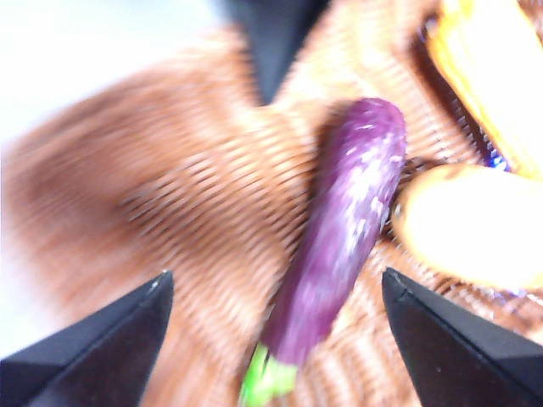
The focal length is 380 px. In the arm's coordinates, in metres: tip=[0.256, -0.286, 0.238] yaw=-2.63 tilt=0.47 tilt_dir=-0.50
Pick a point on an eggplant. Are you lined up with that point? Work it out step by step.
Eggplant: pixel (344, 228)
Where the gripper would land: (306, 264)
Offset right in the picture: about 0.018 m
Offset up in the picture: about 0.016 m
Picture right, in the arm's axes = (cos(yaw), sin(yaw)) = (cos(-2.63), sin(-2.63)) = (-0.872, -0.490)
Picture up, in the arm's axes = (-sin(yaw), cos(yaw)) = (0.490, -0.872)
Move = offset right * picture right + offset up * picture up = 0.018 * (-0.872, -0.490) + 0.016 * (0.490, -0.872) = (-0.008, -0.023) m
Target = tip + move = (0.256, -0.286) + (-0.008, -0.023) = (0.248, -0.309) m
Length of the move = sqrt((-0.008)^2 + (-0.023)^2) = 0.024 m
Lined up (within 0.02 m)? 0.024 >= 0.02, so no
